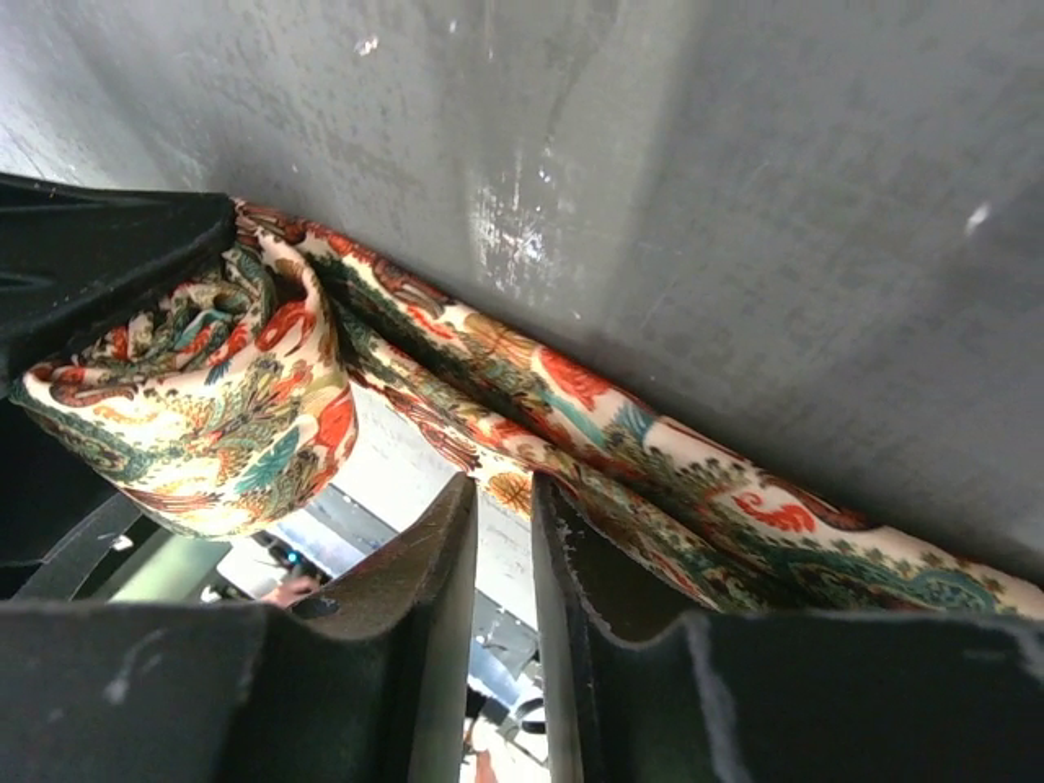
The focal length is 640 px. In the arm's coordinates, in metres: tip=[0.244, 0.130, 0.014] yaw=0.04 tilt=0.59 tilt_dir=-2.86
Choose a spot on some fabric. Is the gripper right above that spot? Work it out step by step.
Fabric: pixel (207, 406)
Where the gripper would land: (505, 483)
Offset right in the picture ≈ -0.040 m
Offset up in the picture ≈ 0.042 m
Picture right, in the arm's axes = (cos(yaw), sin(yaw)) = (cos(0.04), sin(0.04)) = (0.999, 0.040)
Picture up, in the arm's axes = (-sin(yaw), cos(yaw)) = (-0.040, 0.999)
Move = offset right · picture right + offset up · picture up = -0.040 · (0.999, 0.040) + 0.042 · (-0.040, 0.999) = (-0.042, 0.040) m
New position = tip + move = (0.244, 0.130) + (-0.042, 0.040) = (0.202, 0.170) m
Distance to move = √((-0.042)² + 0.040²) = 0.058 m
Lined up (within 0.02 m)? 0.058 ≥ 0.02, so no
